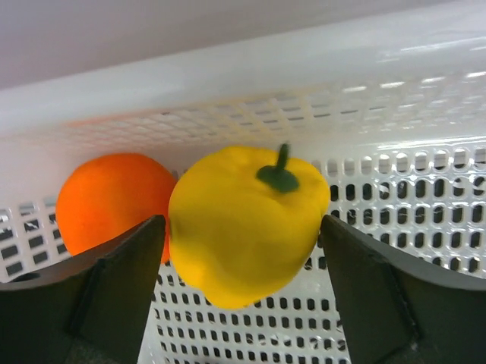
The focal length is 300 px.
Operator: If you sort the yellow fruit seen at <244, 221> and the orange fruit seen at <110, 201> by x ascending, which is at index 0, the orange fruit seen at <110, 201> or the yellow fruit seen at <244, 221>?
Robot: the orange fruit
Operator: In a horizontally flipped copy of this photo, which side would the yellow fruit seen at <244, 221> be on compared with the orange fruit seen at <110, 201>, left or right?
Robot: left
